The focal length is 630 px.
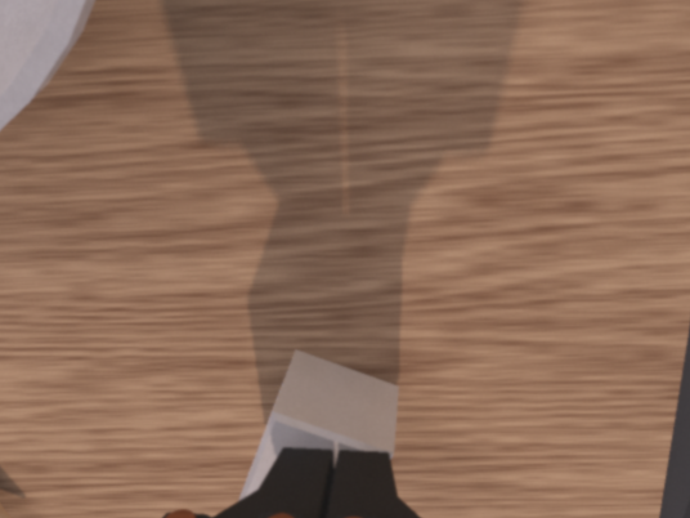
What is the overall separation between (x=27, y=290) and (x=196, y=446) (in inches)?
1.98

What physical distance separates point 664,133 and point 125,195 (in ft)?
0.336

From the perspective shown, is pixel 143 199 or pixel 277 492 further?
pixel 143 199

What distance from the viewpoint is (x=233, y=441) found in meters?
0.148

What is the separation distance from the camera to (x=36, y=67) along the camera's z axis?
0.282 ft

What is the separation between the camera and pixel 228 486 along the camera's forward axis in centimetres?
15.3

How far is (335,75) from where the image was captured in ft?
0.370

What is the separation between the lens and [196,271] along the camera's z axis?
5.18 inches

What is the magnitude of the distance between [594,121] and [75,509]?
0.496ft

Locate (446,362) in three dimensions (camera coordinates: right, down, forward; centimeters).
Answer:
(2.2, 2.2, 13.3)

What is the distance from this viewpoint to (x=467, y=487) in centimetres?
14.5

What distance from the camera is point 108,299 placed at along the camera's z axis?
5.38 inches

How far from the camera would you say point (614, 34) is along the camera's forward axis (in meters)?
0.104

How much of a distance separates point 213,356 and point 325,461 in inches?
1.61

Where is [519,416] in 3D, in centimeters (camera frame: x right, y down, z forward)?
(3.9, 3.5, 13.6)
